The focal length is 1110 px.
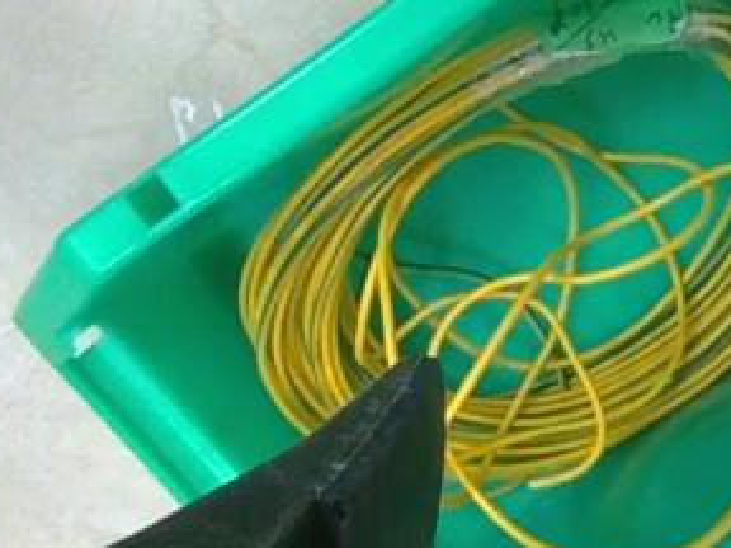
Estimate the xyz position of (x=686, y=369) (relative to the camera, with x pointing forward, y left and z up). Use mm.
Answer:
(255, -77, -23)

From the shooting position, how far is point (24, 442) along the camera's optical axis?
291 millimetres

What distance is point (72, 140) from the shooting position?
10.80 inches

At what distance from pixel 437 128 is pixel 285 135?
0.035 meters

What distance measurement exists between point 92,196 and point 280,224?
0.072 metres

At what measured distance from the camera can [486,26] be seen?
19.2 centimetres

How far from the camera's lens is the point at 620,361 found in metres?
0.259

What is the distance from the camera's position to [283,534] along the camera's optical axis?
0.089 m

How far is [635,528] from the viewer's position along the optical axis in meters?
0.221

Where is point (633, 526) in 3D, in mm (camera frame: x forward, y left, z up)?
(223, -55, -53)

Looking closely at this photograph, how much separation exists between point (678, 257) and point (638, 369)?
2.8 centimetres

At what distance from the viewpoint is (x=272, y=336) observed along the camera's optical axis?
23.5 cm

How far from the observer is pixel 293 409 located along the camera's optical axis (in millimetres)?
248

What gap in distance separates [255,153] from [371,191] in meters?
0.035

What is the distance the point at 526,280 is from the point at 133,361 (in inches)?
3.36

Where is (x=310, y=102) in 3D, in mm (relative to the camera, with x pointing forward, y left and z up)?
(184, 8, 28)

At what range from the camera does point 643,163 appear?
252 millimetres
